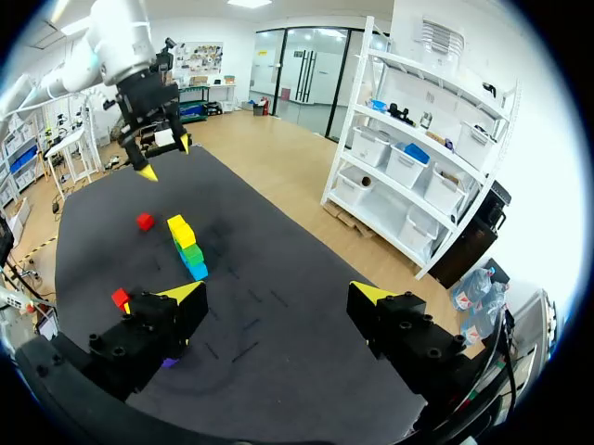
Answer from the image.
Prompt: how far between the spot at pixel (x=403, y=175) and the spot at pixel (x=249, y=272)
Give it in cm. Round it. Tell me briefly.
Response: Straight-line distance, the spot at pixel (x=403, y=175) to the spot at pixel (x=249, y=272): 125 cm.

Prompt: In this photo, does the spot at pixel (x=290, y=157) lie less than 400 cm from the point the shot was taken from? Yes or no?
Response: Yes

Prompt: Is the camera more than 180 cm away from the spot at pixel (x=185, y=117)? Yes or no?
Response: Yes

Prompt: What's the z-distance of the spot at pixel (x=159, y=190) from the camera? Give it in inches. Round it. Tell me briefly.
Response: The spot at pixel (x=159, y=190) lies at roughly 21 in from the camera.

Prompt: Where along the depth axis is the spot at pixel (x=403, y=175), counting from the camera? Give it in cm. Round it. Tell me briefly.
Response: The z-distance from the camera to the spot at pixel (x=403, y=175) is 116 cm.

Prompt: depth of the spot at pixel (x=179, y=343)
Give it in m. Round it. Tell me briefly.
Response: The spot at pixel (x=179, y=343) is at a depth of 0.06 m.

